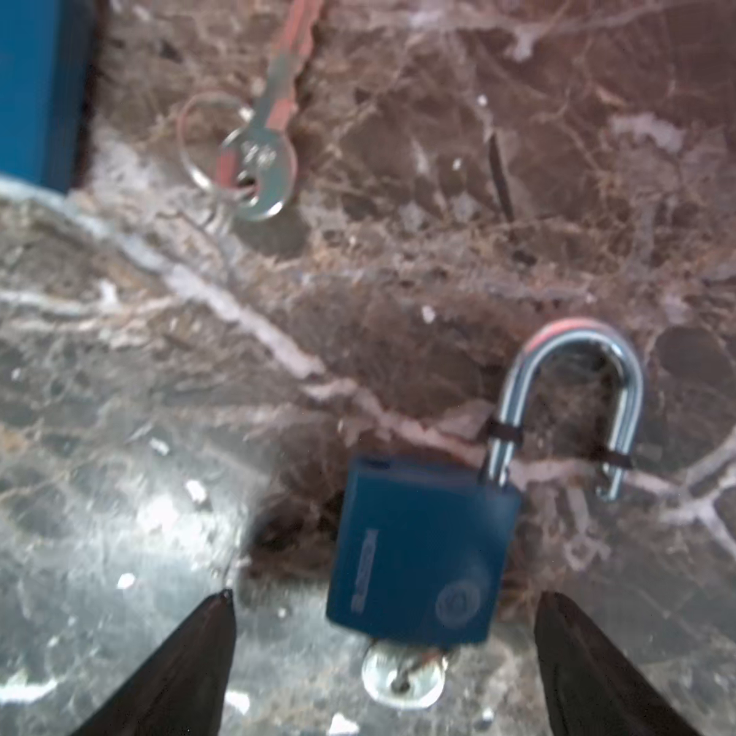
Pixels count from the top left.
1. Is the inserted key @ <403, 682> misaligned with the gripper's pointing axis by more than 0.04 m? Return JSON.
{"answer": false}
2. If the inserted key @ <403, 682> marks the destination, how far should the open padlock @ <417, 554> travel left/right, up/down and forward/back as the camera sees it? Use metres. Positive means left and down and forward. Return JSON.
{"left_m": 0.002, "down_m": 0.039, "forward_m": 0.021}
